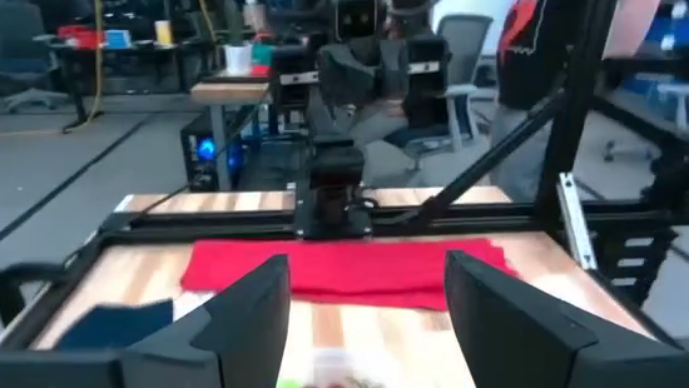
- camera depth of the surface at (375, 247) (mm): 622
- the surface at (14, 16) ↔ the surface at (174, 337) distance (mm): 5162
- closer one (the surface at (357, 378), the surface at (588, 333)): surface at (588, 333)
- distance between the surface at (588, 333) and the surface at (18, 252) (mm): 2575
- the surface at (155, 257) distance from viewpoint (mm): 594
